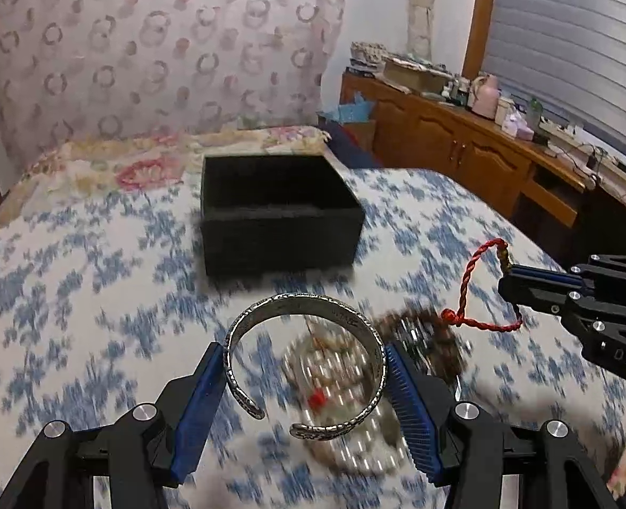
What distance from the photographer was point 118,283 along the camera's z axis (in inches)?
9.30

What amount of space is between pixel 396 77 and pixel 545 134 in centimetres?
92.3

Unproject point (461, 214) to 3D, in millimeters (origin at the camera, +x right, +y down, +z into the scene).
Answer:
(203, -55, 411)

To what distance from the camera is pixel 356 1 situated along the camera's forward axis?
179.1cm

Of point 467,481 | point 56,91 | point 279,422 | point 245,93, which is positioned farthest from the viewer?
point 245,93

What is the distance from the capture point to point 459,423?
6.7 centimetres

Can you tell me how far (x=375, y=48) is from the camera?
1972 mm

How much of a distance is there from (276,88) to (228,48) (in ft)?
1.44

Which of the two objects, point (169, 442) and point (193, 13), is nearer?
point (169, 442)

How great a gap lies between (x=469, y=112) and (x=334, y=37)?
1066 millimetres

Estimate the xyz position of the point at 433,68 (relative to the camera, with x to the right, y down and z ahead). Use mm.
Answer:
(690, -1063, 1559)

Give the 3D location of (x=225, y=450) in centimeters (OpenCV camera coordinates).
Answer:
(-4.7, 10.6, 15.0)

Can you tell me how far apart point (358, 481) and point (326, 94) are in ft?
7.93

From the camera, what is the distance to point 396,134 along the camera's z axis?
70.69 inches

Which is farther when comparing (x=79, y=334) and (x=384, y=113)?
(x=384, y=113)

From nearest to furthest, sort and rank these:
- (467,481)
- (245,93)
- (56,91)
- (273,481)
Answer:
(467,481) < (273,481) < (56,91) < (245,93)

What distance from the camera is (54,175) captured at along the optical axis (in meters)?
0.88

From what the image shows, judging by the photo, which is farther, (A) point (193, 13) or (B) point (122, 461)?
(A) point (193, 13)

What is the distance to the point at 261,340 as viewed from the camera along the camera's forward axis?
0.706 ft

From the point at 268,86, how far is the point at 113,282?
6.781 feet

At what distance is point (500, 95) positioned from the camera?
4.808ft

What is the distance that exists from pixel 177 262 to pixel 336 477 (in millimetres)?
211

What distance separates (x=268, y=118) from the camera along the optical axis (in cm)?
210.7
